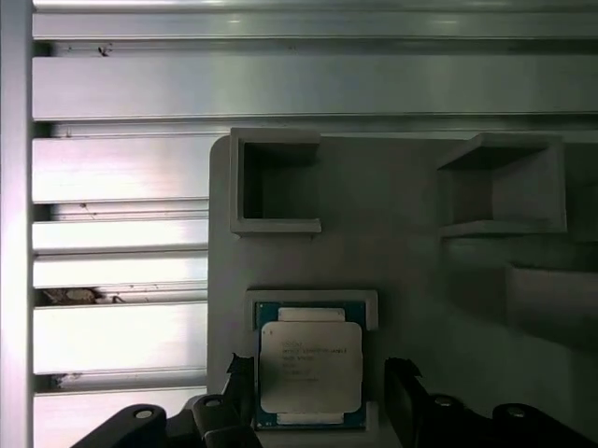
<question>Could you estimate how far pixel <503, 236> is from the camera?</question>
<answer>16.6 centimetres</answer>
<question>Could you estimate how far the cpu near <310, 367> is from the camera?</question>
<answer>15.5 centimetres</answer>
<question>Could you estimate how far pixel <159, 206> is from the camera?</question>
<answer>17.7 centimetres</answer>
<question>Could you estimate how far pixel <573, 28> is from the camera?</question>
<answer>19.0 centimetres</answer>
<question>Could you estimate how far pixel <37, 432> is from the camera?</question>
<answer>16.8 centimetres</answer>
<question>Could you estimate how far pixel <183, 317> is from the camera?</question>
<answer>17.4 centimetres</answer>
